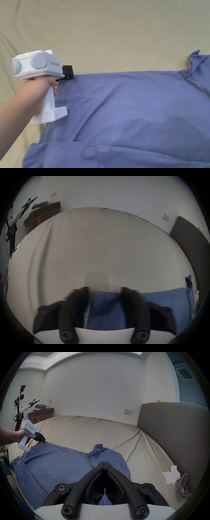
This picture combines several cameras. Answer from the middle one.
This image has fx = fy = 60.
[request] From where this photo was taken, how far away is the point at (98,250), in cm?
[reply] 16.7 centimetres
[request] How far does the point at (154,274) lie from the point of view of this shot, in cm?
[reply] 14.1 centimetres
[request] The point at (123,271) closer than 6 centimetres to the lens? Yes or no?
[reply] no
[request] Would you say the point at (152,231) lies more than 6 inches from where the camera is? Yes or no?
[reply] yes
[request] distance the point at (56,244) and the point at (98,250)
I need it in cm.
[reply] 14.6 centimetres
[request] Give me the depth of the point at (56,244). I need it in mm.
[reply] 165 millimetres
